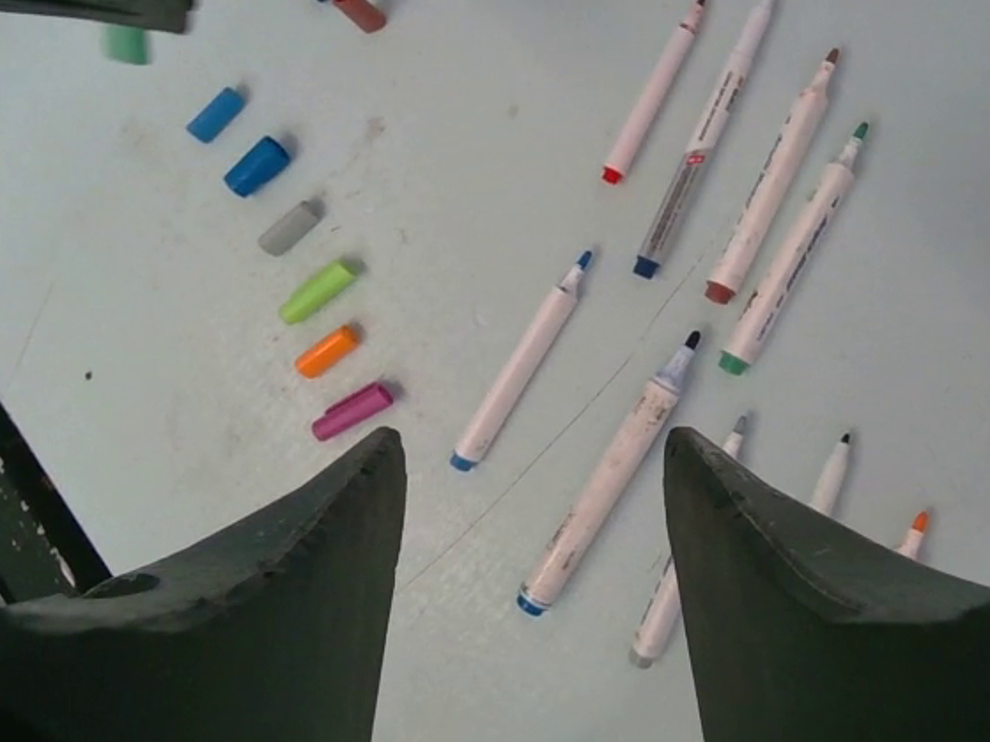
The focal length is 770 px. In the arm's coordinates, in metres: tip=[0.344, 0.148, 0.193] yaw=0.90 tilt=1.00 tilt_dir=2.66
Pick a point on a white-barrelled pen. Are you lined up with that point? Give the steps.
White-barrelled pen: at (636, 434)
Spot straight below the gripper: (662, 430)
Error right in the image ~ -0.009 m
Error up in the image ~ -0.002 m
Image right, in the arm's axes = (cos(yaw), sin(yaw)) = (cos(0.90), sin(0.90)) = (0.622, 0.783)
Image up, in the arm's axes = (-sin(yaw), cos(yaw)) = (-0.783, 0.622)
Move = error right * image right + error up * image up = -0.009 * (0.622, 0.783) + (-0.002) * (-0.783, 0.622) = (-0.004, -0.008) m
Target = tip + move = (0.344, 0.148) + (-0.004, -0.008) = (0.340, 0.140) m
Distance to move = sqrt((-0.004)**2 + (-0.008)**2) = 0.009 m
Lined up (within 0.02 m)? 0.009 < 0.02, so yes
